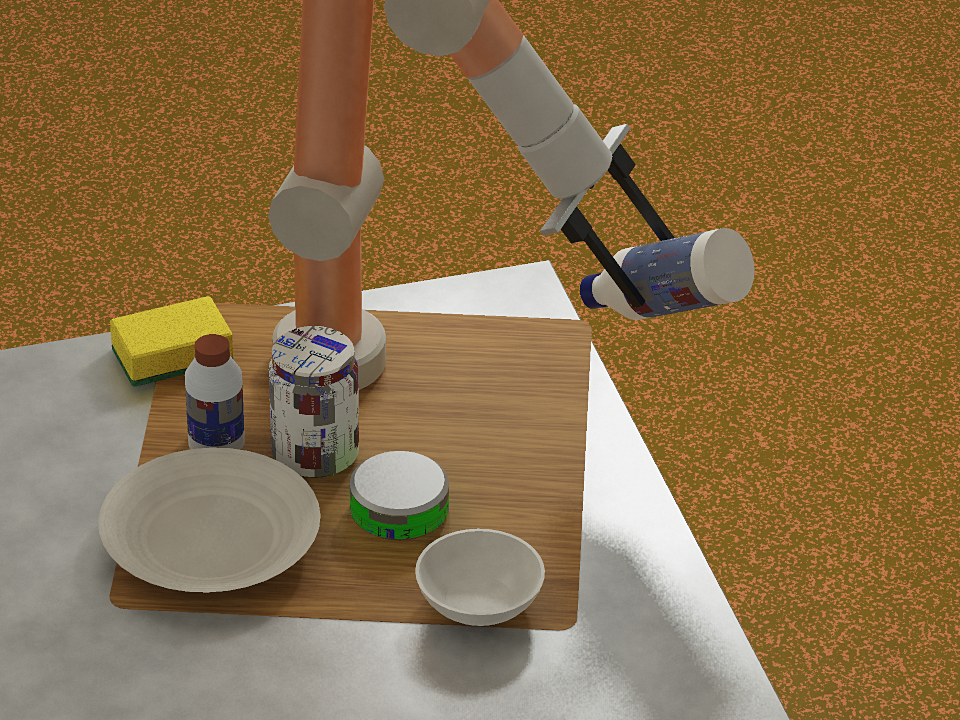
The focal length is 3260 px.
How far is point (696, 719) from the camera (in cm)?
260.7
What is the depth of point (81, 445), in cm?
286.8
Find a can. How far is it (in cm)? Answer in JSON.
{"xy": [399, 495], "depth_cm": 276.5}
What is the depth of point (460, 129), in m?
4.342
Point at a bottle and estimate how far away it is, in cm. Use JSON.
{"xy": [677, 275], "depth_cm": 273.6}
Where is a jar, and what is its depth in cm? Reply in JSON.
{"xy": [314, 401], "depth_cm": 277.6}
